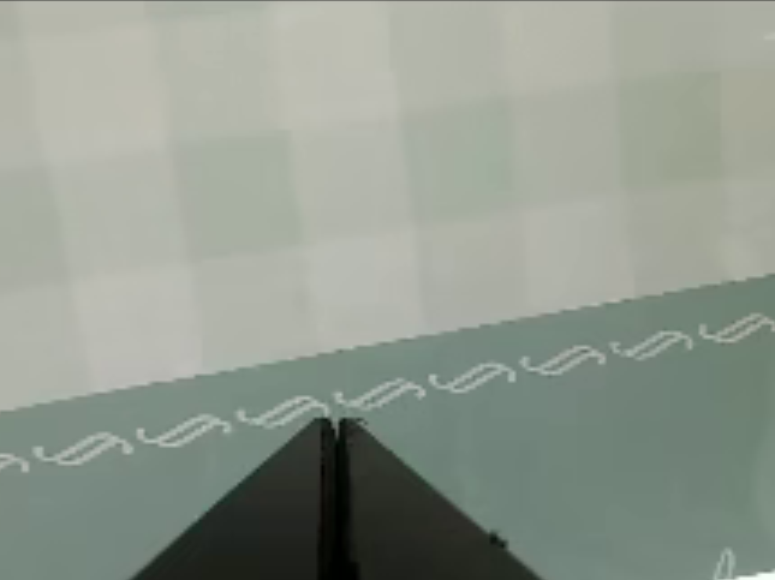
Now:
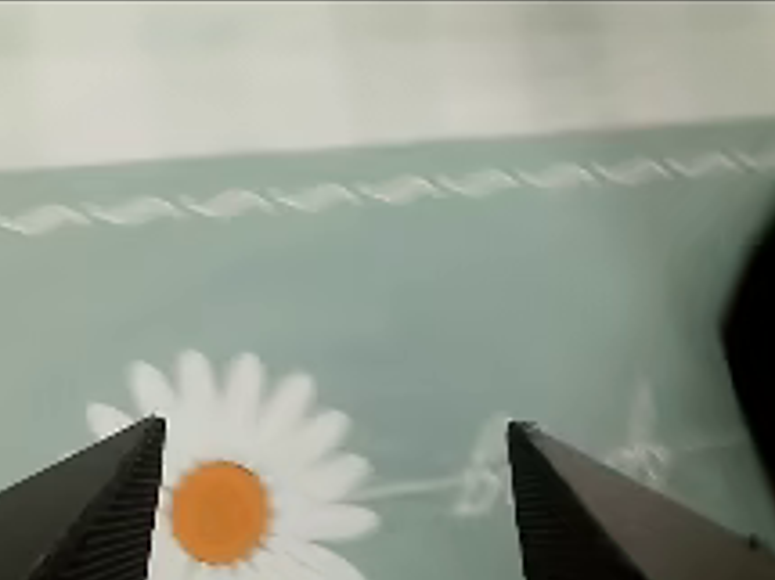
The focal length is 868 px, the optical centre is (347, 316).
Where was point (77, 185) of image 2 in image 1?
[126, 413]
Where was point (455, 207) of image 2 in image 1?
[534, 392]
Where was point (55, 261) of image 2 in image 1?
[111, 494]
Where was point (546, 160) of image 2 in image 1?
[636, 329]
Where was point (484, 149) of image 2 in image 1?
[567, 325]
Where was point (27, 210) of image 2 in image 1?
[76, 445]
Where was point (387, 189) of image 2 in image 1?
[459, 381]
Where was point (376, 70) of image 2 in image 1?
[446, 248]
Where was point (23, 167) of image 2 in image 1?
[68, 400]
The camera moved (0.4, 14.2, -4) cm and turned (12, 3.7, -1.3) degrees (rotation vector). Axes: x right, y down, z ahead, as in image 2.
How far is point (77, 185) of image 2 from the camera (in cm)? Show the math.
Same point in image 1: (126, 413)
Lens distortion: small
With the camera's turn undone = (126, 413) rotated by (-12, -3.7, 1.3) degrees = (49, 602)
Shift in y = 602 - 185 = 417 px
Pixels from centre = 602 - 316 = 286 px
Depth = (focal length · move down - pixels from centre · move ahead) / shift = (868 · 14.2 - 286 · (-4)) / 417 = (12325.6 - (-1144)) / 417 = 13469.6 / 417 = 32.3 cm
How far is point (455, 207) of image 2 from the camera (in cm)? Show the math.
Same point in image 1: (534, 392)
Lens distortion: small
With the camera's turn undone = (534, 392) rotated by (-12, -3.7, 1.3) degrees = (479, 583)
Shift in y = 583 - 207 = 376 px
Pixels from centre = 583 - 316 = 267 px
Depth = (focal length · move down - pixels from centre · move ahead) / shift = (868 · 14.2 - 267 · (-4)) / 376 = (12325.6 - (-1068)) / 376 = 13393.6 / 376 = 35.6 cm
